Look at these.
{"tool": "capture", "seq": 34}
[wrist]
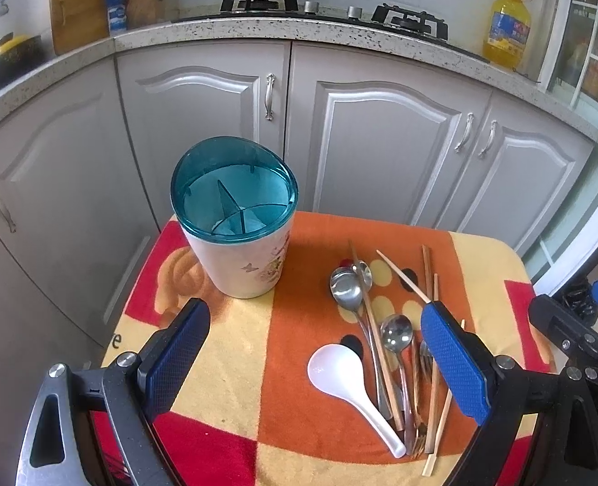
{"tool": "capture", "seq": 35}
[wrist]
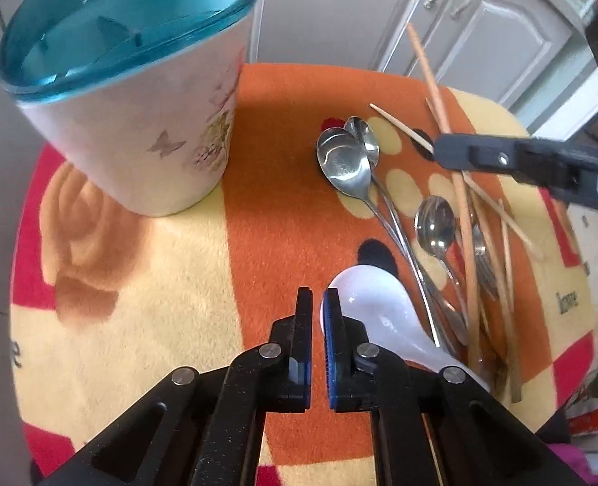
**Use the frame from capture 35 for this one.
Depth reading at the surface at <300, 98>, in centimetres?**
About 21.5 centimeters

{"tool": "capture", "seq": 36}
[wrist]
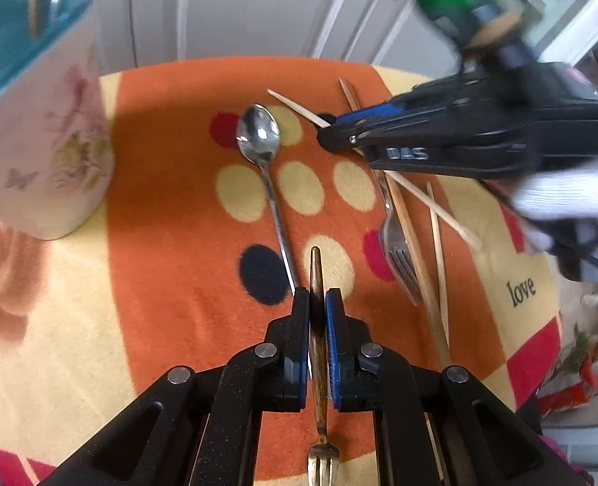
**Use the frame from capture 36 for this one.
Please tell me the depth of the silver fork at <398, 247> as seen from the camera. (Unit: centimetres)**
About 19.0 centimeters

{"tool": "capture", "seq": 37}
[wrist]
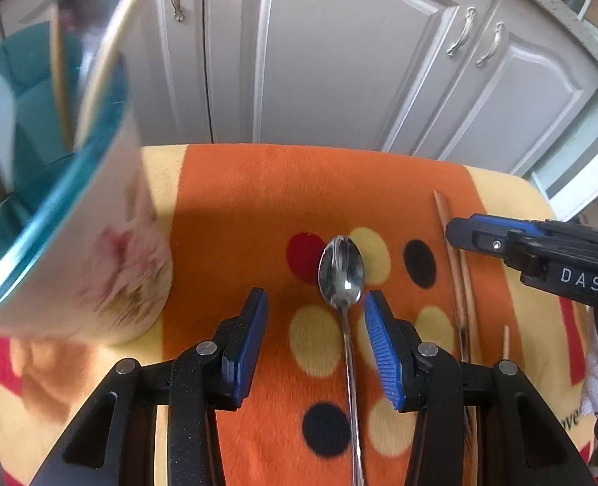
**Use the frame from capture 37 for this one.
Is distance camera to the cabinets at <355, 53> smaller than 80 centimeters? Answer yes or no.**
Yes

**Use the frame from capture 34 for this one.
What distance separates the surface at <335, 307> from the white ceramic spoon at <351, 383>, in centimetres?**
About 9.3 centimeters

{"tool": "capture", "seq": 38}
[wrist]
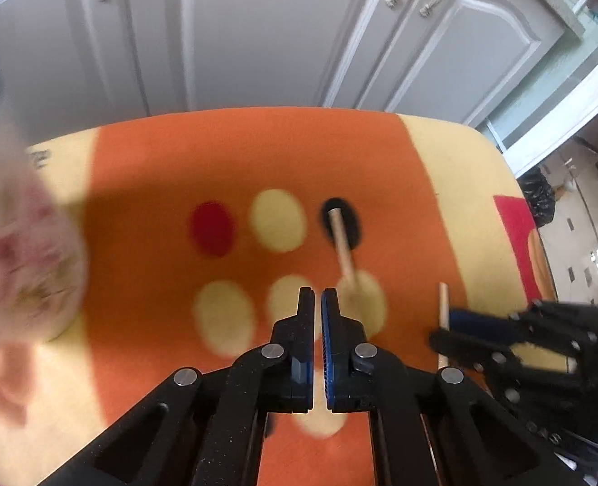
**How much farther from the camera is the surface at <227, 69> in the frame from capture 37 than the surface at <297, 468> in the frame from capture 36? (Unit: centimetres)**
26.7 centimeters

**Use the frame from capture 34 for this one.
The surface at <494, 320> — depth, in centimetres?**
About 30.4 centimeters

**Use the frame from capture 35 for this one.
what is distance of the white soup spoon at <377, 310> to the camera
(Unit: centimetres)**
About 15.5 centimeters

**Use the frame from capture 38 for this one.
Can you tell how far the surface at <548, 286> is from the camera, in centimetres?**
About 20.9 centimeters

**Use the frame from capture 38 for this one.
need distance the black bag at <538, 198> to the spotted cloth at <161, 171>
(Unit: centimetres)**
About 106.6 centimeters

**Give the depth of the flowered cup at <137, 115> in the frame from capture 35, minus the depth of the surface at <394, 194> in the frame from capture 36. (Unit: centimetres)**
-12.5 centimeters

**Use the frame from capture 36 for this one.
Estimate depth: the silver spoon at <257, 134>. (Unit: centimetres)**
About 18.5 centimeters

